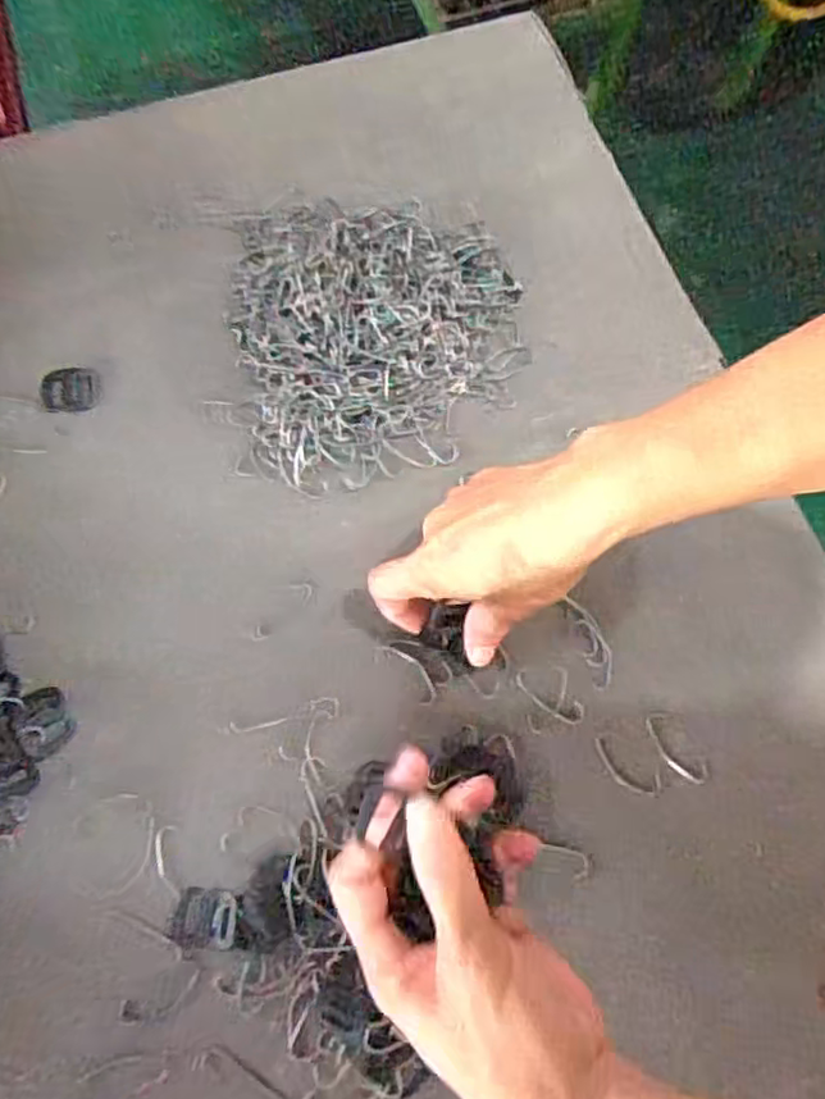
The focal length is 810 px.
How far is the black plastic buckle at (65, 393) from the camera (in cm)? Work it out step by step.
Opposite edges: (39, 391), (99, 390)
Physical span ≈ 3.5 cm
Span in pixels = √((99 - 39)² + (391 - 390)²) = 60 px
Distance = focal length × physical span / span in pixels = 810 × 3.5 / 60 = 47.2 cm
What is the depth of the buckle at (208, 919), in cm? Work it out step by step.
Opposite edges: (170, 919), (239, 919)
Physical span ≈ 3.2 cm
Span in pixels = 239 - 170 = 69 px
Distance = focal length × physical span / span in pixels = 810 × 3.2 / 69 = 37.6 cm
